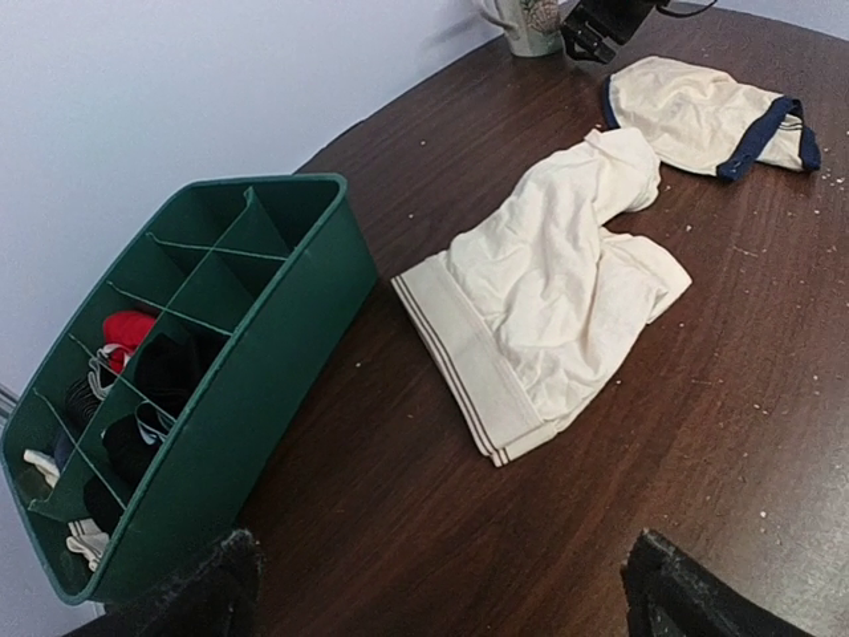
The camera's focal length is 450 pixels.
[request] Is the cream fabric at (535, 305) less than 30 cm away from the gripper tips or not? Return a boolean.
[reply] True
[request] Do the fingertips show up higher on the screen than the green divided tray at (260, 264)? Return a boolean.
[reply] False.
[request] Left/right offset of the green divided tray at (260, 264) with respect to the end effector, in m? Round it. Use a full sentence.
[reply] The left-right offset of the green divided tray at (260, 264) with respect to the end effector is 0.12 m to the left.
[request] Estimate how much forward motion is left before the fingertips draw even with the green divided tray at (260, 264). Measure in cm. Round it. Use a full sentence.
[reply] For the fingertips to be even with the green divided tray at (260, 264), the arm must advance 22 cm.
